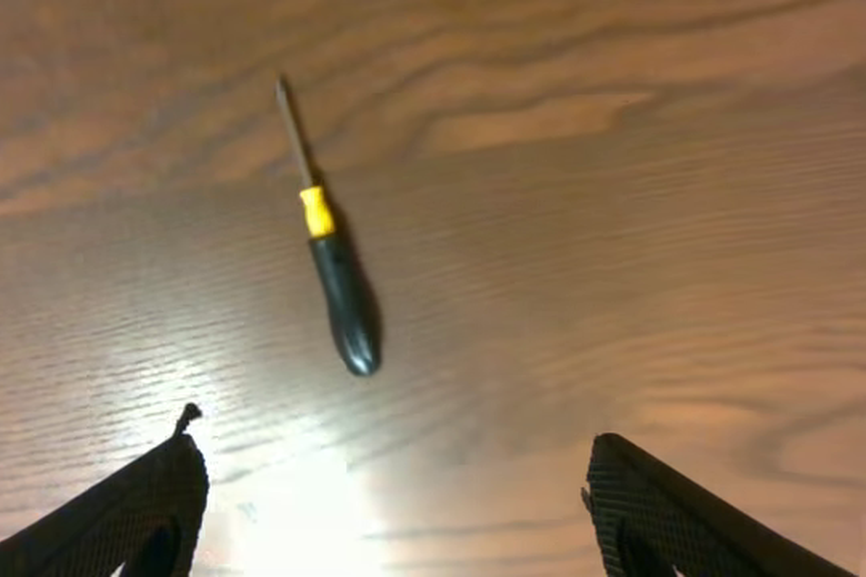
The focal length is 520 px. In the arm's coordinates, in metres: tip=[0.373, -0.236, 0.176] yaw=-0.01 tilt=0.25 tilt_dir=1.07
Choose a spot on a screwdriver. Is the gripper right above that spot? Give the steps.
Screwdriver: at (350, 298)
Spot straight below the gripper: (353, 287)
Offset right in the picture ≈ -0.002 m
Offset up in the picture ≈ -0.005 m
Picture right, in the arm's axes = (cos(yaw), sin(yaw)) = (cos(-0.01), sin(-0.01)) = (1.000, -0.010)
Picture up, in the arm's axes = (-sin(yaw), cos(yaw)) = (0.010, 1.000)
Move = offset right × picture right + offset up × picture up = -0.002 × (1.000, -0.010) + (-0.005) × (0.010, 1.000) = (-0.002, -0.005) m
Target = tip + move = (0.373, -0.236) + (-0.002, -0.005) = (0.371, -0.241) m
Length of the move = √((-0.002)² + (-0.005)²) = 0.005 m
Lined up (within 0.02 m)? 0.005 < 0.02, so yes
